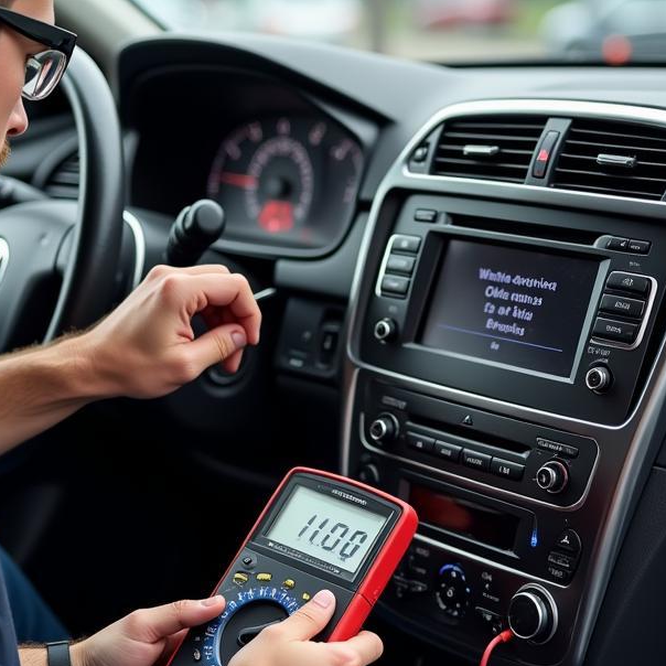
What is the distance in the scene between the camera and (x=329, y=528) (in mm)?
1733

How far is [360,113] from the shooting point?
2.42 metres

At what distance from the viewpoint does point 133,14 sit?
291 cm

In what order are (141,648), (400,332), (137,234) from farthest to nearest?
(137,234)
(400,332)
(141,648)

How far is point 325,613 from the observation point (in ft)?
4.87

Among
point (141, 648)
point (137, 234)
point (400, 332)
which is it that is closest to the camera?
point (141, 648)

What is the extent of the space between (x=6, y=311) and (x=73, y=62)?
0.44 meters

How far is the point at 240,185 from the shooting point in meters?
2.78

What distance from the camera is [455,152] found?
2.15 meters

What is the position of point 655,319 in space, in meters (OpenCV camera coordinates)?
(0.40, -0.02, 1.77)

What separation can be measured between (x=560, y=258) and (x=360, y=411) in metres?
0.42

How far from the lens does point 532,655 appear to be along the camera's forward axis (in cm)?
184

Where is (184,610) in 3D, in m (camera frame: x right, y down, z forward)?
(-0.17, 0.32, 1.60)

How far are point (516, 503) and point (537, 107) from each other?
22.8 inches

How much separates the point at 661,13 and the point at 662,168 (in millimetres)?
15907

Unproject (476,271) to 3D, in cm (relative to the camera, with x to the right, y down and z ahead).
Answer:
(21, -9, 204)

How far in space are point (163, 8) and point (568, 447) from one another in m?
1.65

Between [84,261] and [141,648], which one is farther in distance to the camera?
[84,261]

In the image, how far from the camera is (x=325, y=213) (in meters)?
2.59

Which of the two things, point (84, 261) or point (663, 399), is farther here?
point (84, 261)

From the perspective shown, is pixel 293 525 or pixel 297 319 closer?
pixel 293 525

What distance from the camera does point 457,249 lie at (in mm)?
2084

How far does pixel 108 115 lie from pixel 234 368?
62 centimetres
